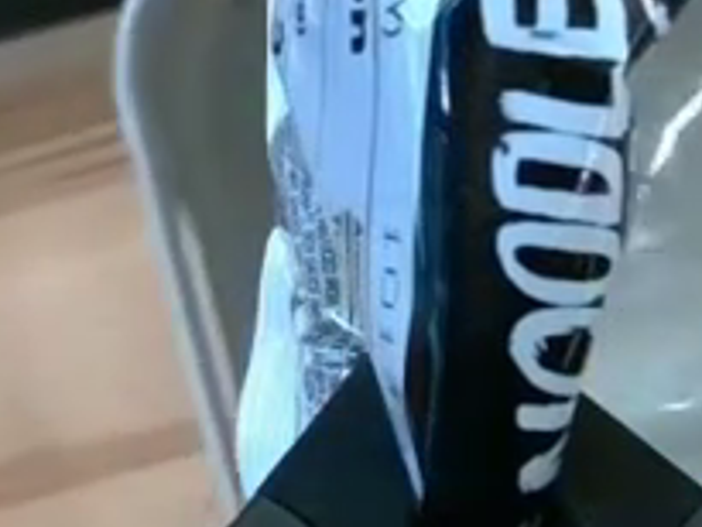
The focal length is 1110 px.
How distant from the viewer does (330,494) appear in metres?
0.075

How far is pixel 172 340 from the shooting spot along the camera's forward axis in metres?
0.236

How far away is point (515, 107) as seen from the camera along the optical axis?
0.068 meters

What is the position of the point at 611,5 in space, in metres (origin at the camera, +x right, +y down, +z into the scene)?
(0.016, -0.016, 0.069)

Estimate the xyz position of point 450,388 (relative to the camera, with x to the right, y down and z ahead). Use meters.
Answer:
(0.006, 0.008, 0.072)

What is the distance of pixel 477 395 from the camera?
73 mm

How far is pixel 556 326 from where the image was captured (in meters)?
0.072

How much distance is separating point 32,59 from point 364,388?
6.03 inches

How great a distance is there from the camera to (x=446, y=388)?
0.238 ft

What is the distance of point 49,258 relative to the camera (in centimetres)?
23.0

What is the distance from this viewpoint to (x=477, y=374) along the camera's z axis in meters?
0.072

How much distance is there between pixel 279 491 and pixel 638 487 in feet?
0.082

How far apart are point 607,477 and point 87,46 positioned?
0.172 m

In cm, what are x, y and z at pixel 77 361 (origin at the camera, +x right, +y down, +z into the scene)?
(-5.8, 2.0, 23.5)

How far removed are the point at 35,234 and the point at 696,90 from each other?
14.3 centimetres

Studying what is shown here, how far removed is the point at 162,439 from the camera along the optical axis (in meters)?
0.239
